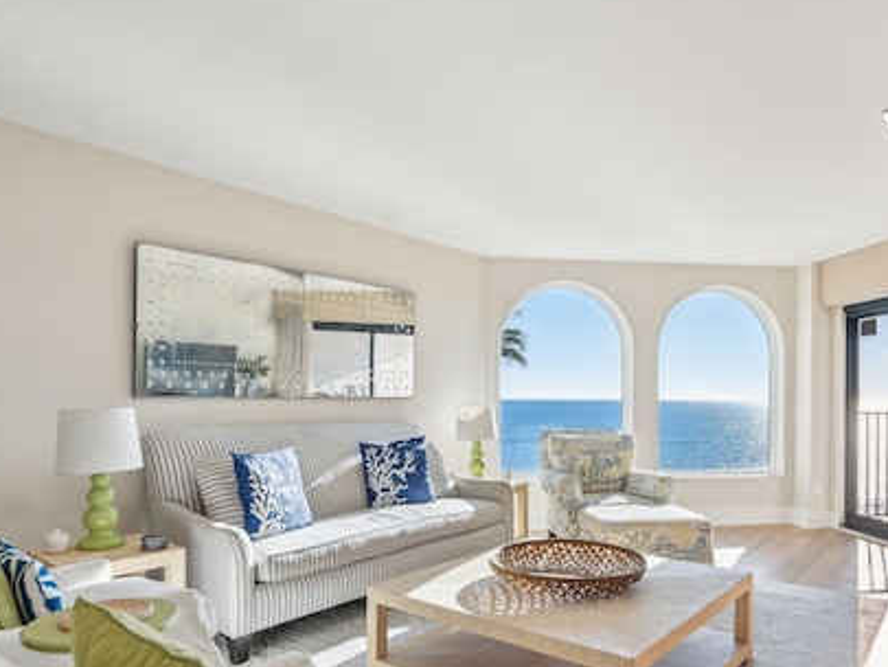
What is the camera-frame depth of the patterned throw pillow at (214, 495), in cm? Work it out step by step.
Opposite edges: (211, 456), (226, 524)
True size across the view ≈ 34.2 cm
Size in the image = √((226 − 211)² + (524 − 456)²) = 70 px
Focal length ≈ 650 px
Depth = focal length × true size ÷ size in the image = 650 × 34.2 ÷ 70 = 317.6 cm
